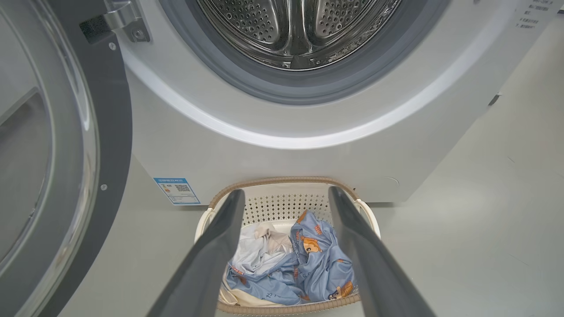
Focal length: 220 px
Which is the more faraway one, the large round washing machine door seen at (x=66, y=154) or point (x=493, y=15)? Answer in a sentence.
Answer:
Point (x=493, y=15) is further away.
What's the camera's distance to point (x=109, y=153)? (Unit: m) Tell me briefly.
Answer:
Depth: 0.227 metres.
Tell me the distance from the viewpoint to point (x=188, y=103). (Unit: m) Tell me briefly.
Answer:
0.332 metres from the camera.
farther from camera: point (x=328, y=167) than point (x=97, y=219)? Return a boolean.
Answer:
true
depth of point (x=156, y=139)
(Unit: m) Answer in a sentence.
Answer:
Its depth is about 0.363 metres.
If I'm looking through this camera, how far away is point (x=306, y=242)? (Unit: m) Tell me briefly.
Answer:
Close to 0.408 metres.
